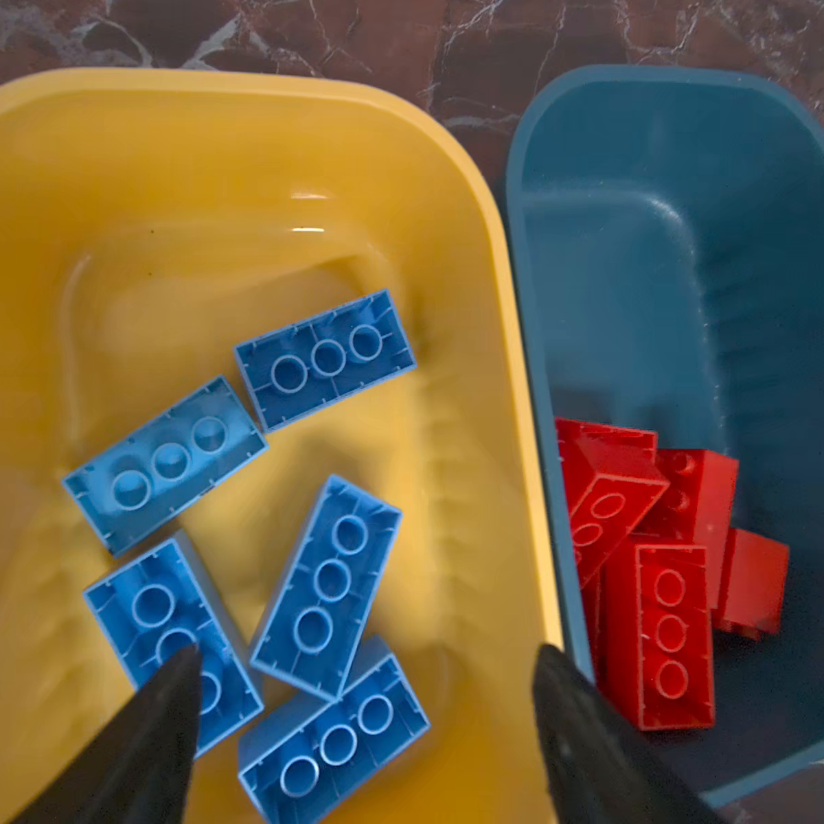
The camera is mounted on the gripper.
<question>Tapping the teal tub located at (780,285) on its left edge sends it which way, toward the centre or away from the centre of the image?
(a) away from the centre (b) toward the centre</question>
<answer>a</answer>
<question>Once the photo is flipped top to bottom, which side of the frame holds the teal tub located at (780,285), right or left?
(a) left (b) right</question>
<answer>b</answer>
